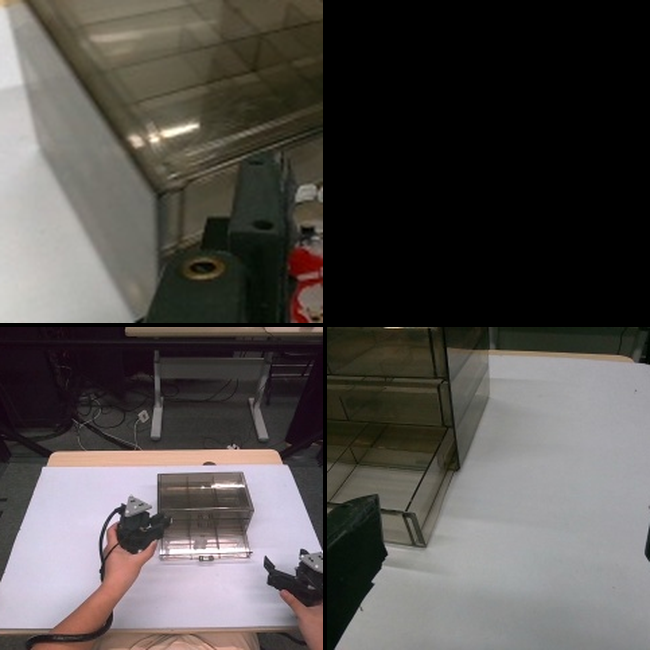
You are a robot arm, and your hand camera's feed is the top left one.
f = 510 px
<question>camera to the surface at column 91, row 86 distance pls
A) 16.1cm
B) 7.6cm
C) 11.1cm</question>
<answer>A) 16.1cm</answer>
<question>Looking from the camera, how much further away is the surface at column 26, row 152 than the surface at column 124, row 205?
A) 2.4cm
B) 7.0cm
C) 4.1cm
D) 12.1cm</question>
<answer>D) 12.1cm</answer>
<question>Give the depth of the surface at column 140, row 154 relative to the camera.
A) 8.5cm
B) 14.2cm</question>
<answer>B) 14.2cm</answer>
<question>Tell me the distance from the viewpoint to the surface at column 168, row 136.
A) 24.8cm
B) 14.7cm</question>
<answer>B) 14.7cm</answer>
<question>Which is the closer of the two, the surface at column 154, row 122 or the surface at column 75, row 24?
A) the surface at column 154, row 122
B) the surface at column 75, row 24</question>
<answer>A) the surface at column 154, row 122</answer>
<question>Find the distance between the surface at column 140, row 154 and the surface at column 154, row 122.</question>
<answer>1.3cm</answer>
